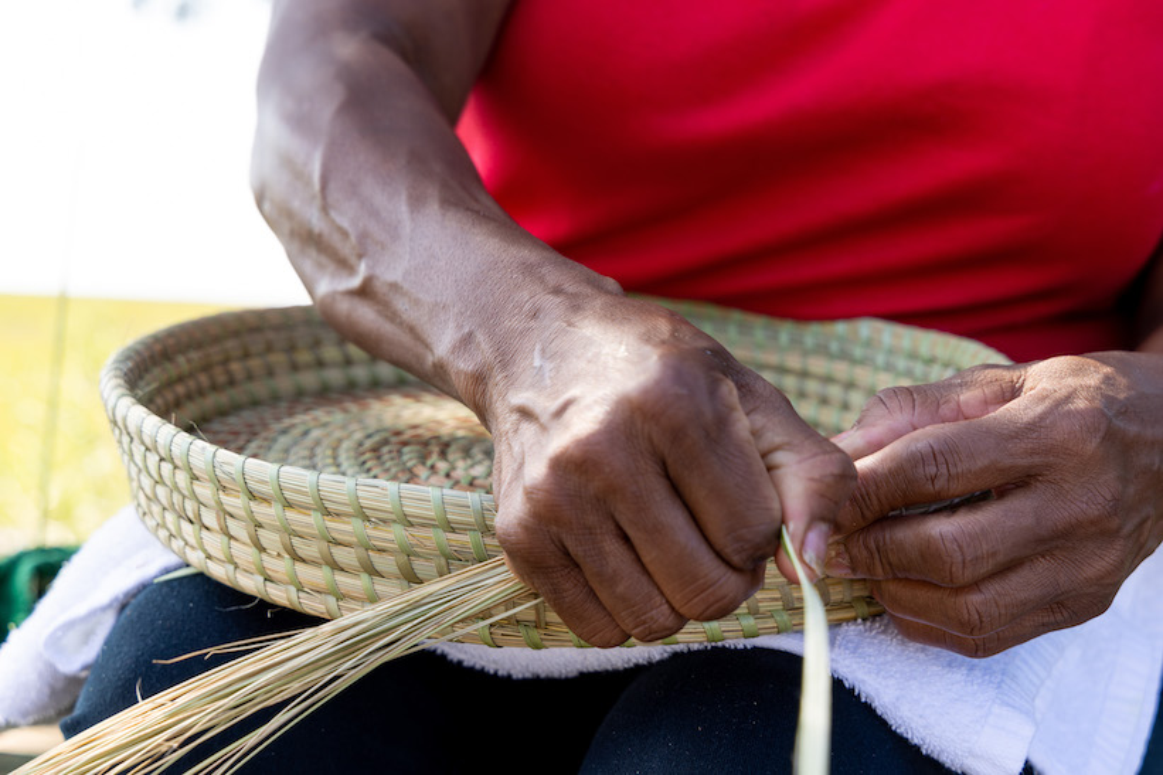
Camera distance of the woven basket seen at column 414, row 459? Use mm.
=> It's roughly 518 mm from the lens.
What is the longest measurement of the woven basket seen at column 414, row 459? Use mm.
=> I'd say 300 mm.
